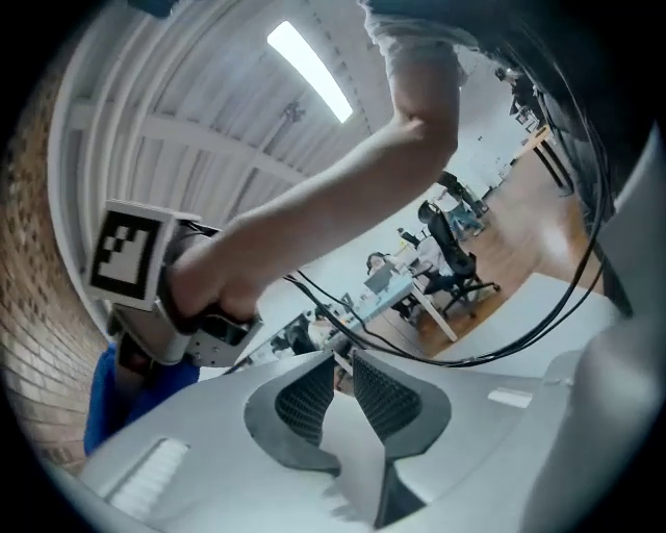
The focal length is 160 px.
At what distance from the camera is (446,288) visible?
138.3cm

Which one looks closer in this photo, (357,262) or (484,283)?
(484,283)

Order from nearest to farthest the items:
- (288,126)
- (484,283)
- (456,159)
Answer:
1. (484,283)
2. (288,126)
3. (456,159)

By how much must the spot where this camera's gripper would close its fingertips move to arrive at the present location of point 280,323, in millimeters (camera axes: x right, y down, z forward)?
(-1640, 1515, 4116)

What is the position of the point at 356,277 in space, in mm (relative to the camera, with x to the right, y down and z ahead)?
(575, 271, 4748)

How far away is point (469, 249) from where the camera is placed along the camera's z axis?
227.8 centimetres

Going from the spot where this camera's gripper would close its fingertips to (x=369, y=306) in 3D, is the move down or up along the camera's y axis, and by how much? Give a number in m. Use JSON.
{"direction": "down", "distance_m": 0.335}

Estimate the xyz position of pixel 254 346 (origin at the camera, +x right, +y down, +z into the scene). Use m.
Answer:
(-2.085, 1.952, 3.455)

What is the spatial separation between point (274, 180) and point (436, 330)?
3.014 metres

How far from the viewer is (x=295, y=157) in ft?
6.837

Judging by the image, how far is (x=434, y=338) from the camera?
57.79 inches

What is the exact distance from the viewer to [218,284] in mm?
100

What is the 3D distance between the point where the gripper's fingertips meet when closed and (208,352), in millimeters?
117

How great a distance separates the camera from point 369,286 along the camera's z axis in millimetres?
1704

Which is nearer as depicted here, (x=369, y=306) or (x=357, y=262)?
(x=369, y=306)

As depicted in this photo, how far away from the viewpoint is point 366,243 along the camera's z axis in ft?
14.906

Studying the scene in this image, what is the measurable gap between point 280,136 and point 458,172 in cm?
454.1

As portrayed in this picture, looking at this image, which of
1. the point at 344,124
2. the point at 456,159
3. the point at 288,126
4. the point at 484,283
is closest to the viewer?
the point at 484,283

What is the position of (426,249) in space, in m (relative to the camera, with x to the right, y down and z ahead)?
(1.009, -0.220, 1.651)

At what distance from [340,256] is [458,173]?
4.231 m

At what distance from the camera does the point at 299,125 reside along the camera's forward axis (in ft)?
5.382

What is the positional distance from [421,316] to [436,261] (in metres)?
0.929

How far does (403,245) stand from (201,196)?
14.193 feet

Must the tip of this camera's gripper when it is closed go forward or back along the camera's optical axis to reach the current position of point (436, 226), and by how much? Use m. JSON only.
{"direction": "forward", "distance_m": 1.125}

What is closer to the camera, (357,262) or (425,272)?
(425,272)

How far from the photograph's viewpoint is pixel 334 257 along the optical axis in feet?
15.888

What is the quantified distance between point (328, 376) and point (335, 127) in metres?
3.069
